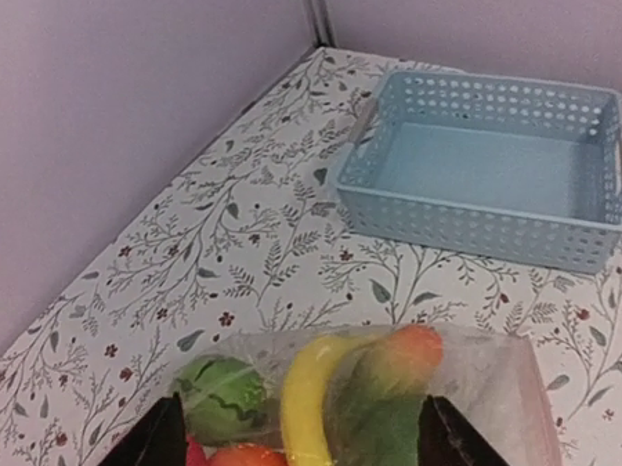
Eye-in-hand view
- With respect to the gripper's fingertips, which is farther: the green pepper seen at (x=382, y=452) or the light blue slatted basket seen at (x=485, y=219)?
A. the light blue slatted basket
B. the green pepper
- A.
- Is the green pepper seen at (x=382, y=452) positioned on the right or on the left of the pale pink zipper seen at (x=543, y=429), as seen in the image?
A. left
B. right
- A.
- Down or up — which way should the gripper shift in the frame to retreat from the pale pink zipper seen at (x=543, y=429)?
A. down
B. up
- B.
